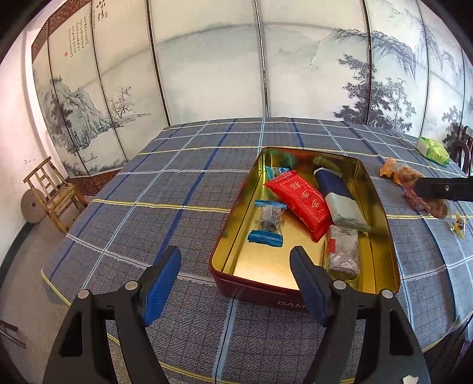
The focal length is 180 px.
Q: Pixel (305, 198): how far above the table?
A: 2.1 cm
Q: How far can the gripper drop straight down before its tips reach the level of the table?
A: 7.0 cm
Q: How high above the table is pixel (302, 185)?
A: 2.4 cm
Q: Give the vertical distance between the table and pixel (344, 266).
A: 2.9 cm
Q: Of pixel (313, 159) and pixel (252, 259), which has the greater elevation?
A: pixel (313, 159)
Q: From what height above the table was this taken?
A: 18.1 cm
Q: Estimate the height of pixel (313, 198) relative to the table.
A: 1.8 cm
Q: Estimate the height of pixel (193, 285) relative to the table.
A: 0.0 cm
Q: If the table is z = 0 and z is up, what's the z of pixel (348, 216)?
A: 2.7 cm
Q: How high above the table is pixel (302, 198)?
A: 2.2 cm
